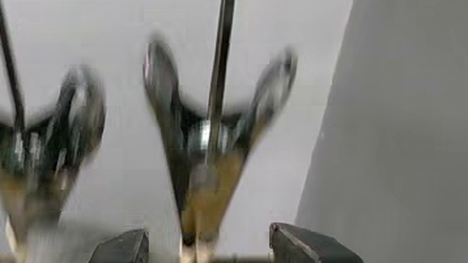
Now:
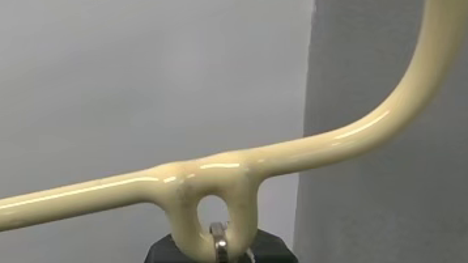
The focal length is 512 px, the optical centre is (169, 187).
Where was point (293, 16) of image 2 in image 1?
out of view
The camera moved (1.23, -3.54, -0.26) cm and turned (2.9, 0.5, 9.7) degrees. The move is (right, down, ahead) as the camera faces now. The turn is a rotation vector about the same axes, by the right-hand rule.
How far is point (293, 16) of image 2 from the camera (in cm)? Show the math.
Same point in image 1: out of view, so can't triangulate
Depth ≈ 82.8 cm
